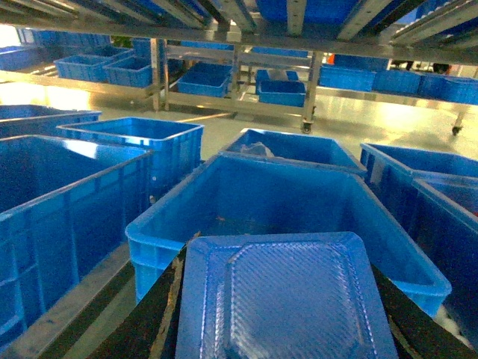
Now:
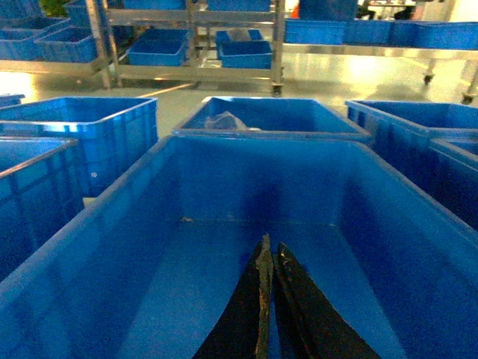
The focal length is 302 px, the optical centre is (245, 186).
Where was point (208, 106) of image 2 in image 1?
[245, 136]
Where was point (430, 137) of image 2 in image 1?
[413, 177]
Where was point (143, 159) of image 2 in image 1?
[201, 168]
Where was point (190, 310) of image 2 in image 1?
hidden
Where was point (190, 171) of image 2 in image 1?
[227, 182]
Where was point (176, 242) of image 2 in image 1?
[212, 233]
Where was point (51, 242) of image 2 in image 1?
[159, 202]
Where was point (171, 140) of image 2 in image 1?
[218, 158]
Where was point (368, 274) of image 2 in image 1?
hidden
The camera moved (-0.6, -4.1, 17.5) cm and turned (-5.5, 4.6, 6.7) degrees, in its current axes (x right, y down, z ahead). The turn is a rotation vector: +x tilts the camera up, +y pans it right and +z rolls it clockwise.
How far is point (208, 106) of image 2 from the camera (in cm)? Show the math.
In image 1: (245, 136)
Lens distortion: small
With the camera's turn undone = (245, 136) rotated by (5.5, -4.6, -6.7) degrees = (213, 107)
Disparity in x = 213 - 208 = 5 px, too small to triangulate
Depth by eye: about 86.7 cm
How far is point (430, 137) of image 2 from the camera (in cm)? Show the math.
In image 1: (413, 177)
Lens distortion: small
With the camera's turn undone = (413, 177) rotated by (5.5, -4.6, -6.7) degrees = (380, 131)
Disparity in x = 380 - 430 = -50 px
Pixels from centre = 380 - 245 = 135 px
Depth = (focal length * move right - pixels from centre * move ahead) / disparity = (302 * (-0.6) - 135 * 17.5) / (-50) = (-181.2 - 2362.5) / (-50) = -2543.7 / (-50) = 50.9 cm
